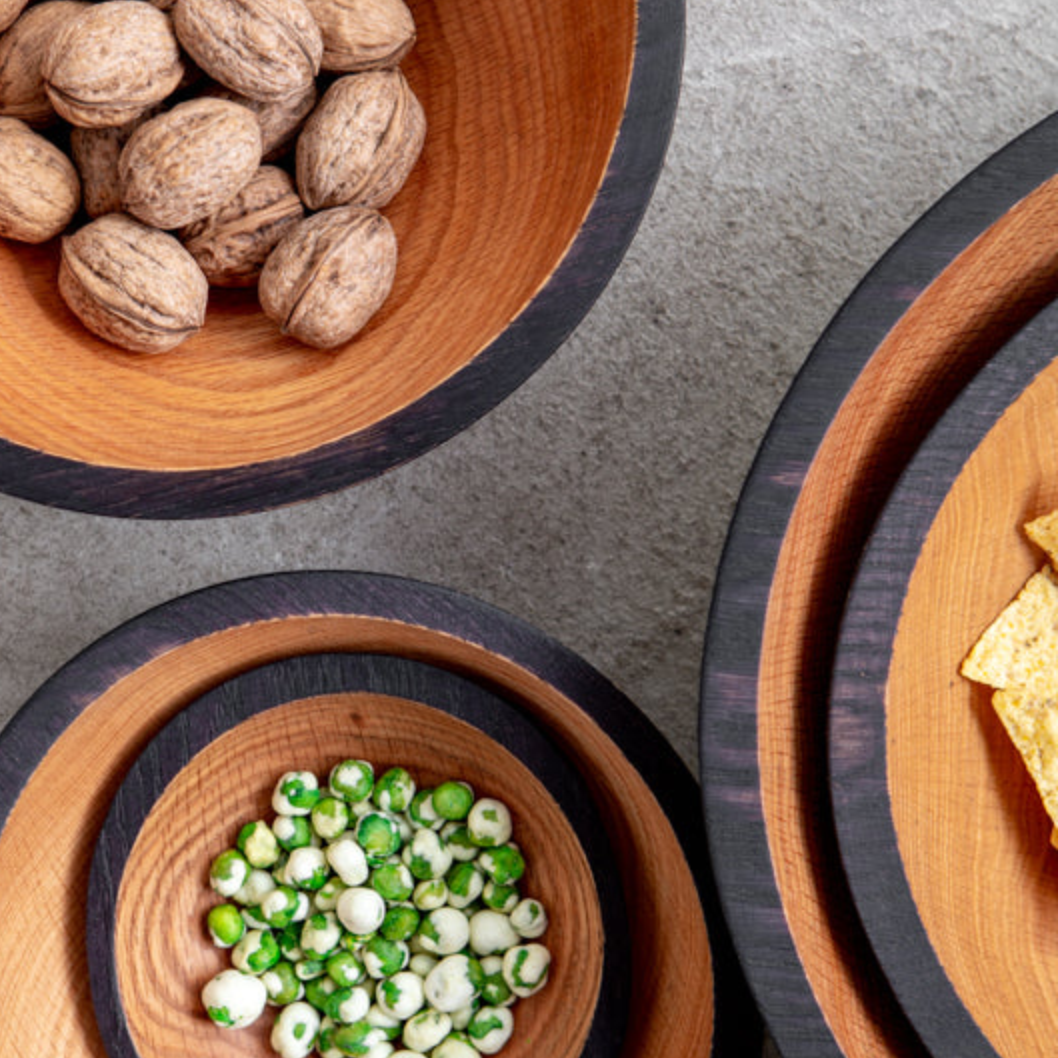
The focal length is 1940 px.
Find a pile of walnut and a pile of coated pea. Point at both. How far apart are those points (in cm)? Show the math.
Pile of walnut: at (195, 55), depth ~ 47.6 cm
Pile of coated pea: at (379, 929), depth ~ 51.4 cm
Difference across the image ~ 22.8 cm
Depth difference = 51.4 - 47.6 = 3.8 cm
Distance = sqrt(difference across the image**2 + depth difference**2) = sqrt(22.8**2 + 3.8**2) = 23.1 cm
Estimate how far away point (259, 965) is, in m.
0.508
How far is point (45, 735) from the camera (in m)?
0.468
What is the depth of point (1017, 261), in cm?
45.1
